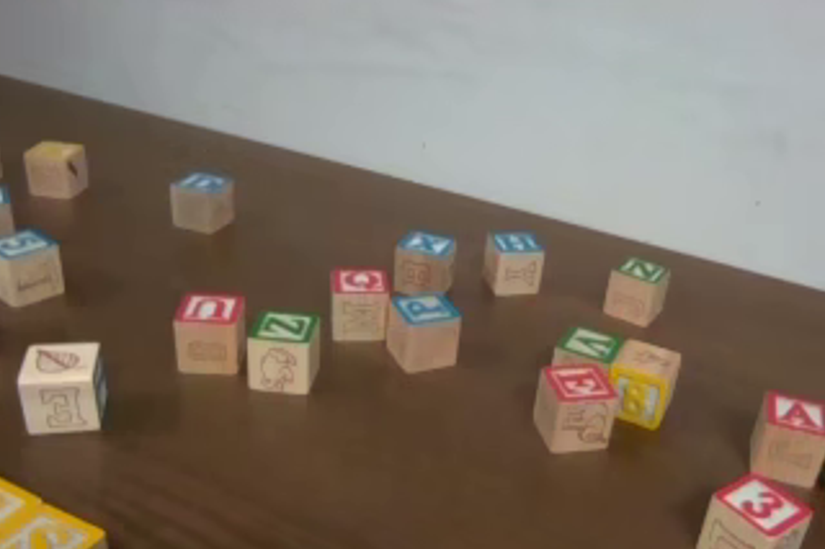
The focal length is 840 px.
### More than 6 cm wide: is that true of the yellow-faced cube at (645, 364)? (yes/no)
no

